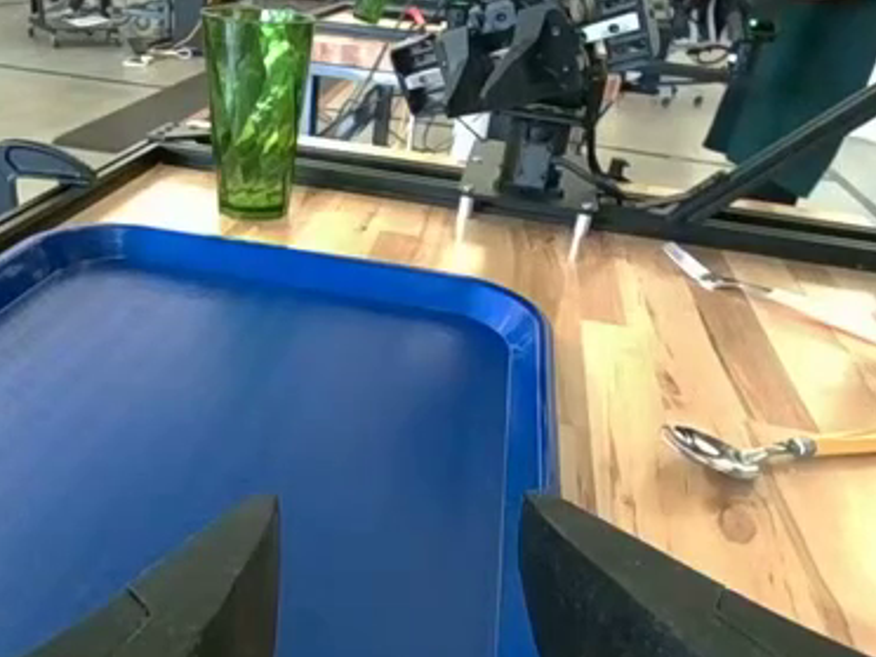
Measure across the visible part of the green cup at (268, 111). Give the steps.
Physical size ≈ 7.2 cm
Opposite edges: (213, 111), (300, 111)
Size in the image = 300 - 213 = 87 px
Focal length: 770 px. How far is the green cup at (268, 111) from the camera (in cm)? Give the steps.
Depth = focal length × physical size / size in the image = 770 × 7.2 / 87 = 63.7 cm
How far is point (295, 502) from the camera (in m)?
0.347
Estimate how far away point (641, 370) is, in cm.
48.4
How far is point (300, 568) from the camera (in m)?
0.312
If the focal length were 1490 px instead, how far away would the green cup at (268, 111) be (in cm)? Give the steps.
Depth = focal length × physical size / size in the image = 1490 × 7.2 / 87 = 123.3 cm
